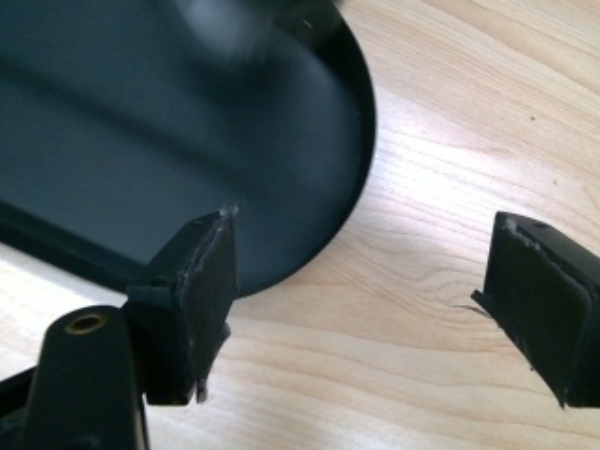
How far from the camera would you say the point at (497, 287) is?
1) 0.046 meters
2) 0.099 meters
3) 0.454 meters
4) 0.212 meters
2) 0.099 meters
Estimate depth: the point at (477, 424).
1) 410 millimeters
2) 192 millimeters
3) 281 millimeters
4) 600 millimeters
2) 192 millimeters
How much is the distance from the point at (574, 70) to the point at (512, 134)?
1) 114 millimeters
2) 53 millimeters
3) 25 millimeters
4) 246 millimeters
2) 53 millimeters
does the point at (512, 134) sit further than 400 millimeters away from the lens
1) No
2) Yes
1) No
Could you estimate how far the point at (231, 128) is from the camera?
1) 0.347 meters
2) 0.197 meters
2) 0.197 meters
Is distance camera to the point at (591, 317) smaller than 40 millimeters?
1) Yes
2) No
2) No
